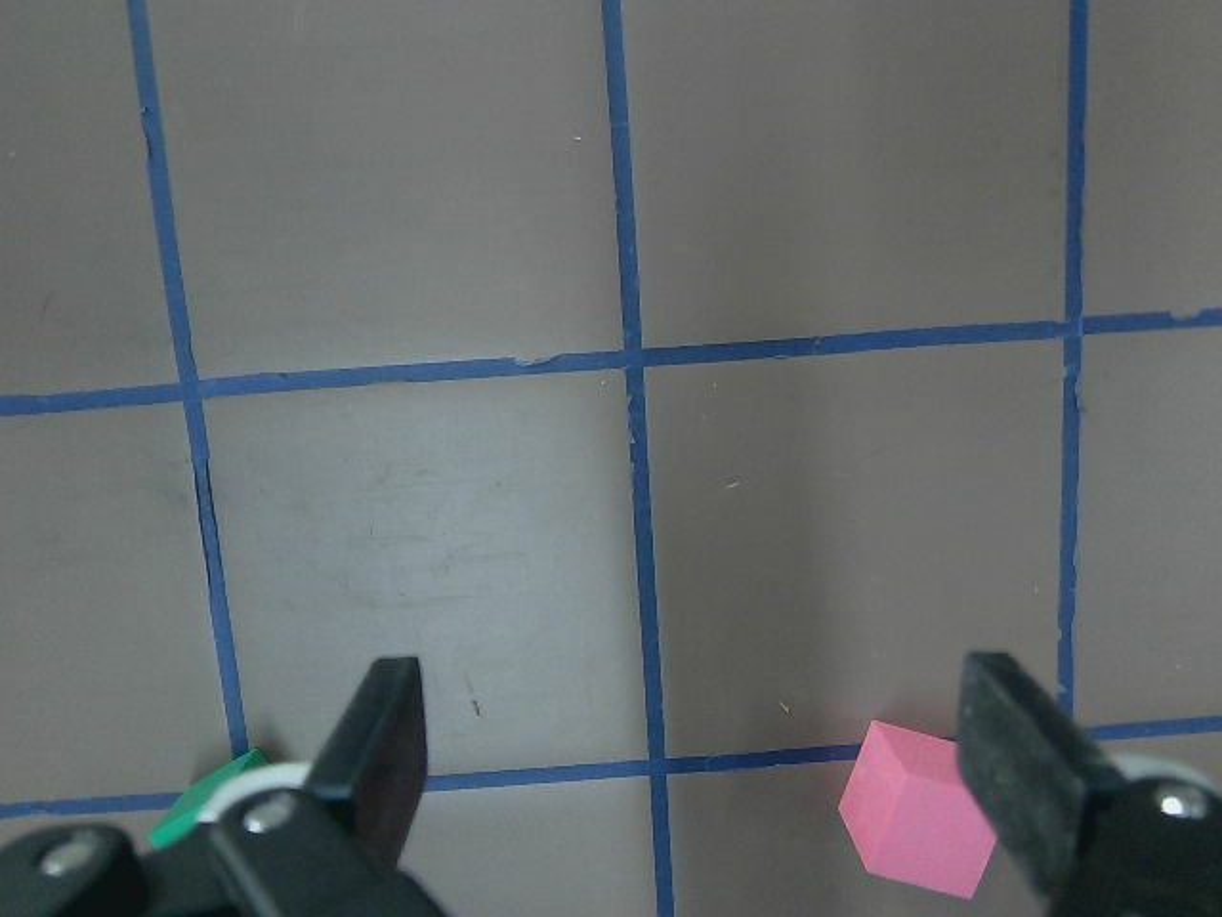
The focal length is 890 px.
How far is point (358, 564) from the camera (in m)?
0.49
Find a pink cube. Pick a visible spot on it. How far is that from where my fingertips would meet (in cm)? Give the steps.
Where the fingertips would meet: at (691, 672), depth ≈ 15.9 cm
Pink cube: at (919, 830), depth ≈ 45.9 cm
Forward = object depth - fingertip depth = 45.9 - 15.9 = 30.0 cm
Right of the fingertips ≈ 13.9 cm
Down from the fingertips ≈ 15.4 cm
Total distance = √(forward² + right² + down²) = √(30.0² + 13.9² + 15.4²) = 36.5 cm
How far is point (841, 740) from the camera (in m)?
0.52
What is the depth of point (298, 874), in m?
0.09
